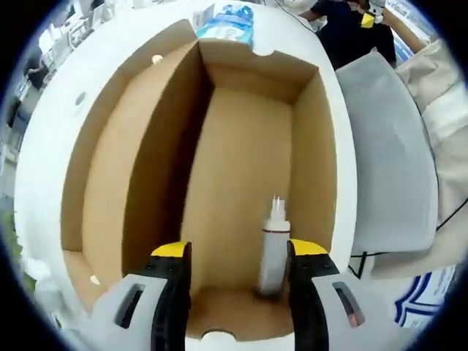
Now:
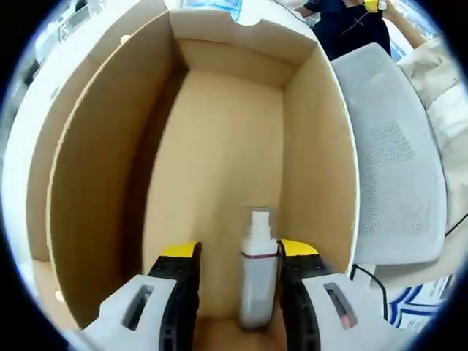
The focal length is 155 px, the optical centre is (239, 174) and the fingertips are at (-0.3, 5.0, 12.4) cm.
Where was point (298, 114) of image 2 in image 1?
[304, 127]
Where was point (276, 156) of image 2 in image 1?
[286, 159]
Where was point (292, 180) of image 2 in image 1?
[298, 178]
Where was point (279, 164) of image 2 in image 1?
[289, 166]
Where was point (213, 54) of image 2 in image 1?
[236, 75]
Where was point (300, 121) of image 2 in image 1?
[305, 133]
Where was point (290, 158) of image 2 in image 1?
[297, 161]
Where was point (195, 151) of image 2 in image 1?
[225, 155]
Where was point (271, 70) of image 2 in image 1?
[282, 89]
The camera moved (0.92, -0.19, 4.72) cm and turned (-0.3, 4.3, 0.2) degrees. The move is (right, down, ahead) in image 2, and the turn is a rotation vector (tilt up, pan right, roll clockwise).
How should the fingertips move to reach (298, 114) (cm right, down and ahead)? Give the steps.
Match in image 1: (304, 127)
Lens distortion: too large to triangulate
Estimated depth: about 13.5 cm
Right of the camera: about 5.7 cm
Down from the camera: about -5.8 cm
From the fingertips = (right, down, depth) - fingertips = (5.7, -5.8, 13.5) - (-0.3, 5.0, 12.4) = (6.0, -10.8, 1.1) cm
Between the fingers? no
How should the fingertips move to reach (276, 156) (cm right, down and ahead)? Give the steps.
Match in image 1: (286, 159)
Lens distortion: small
Without the rotation = (286, 159) rotated by (0.3, -4.3, -0.2) degrees = (274, 158)
Disparity in x = 274 - 276 = -2 px, too small to triangulate
Estimated depth: about 15.9 cm
Right of the camera = (x - centre x) * depth / focal length = (276 - 239) * 15.9 / 155 = 3.8 cm
Down from the camera = (y - centre y) * depth / focal length = (156 - 174) * 15.9 / 155 = -1.8 cm
From the fingertips = (right, down, depth) - fingertips = (3.8, -1.8, 15.9) - (-0.3, 5.0, 12.4) = (4.1, -6.8, 3.5) cm
Between the fingers? no
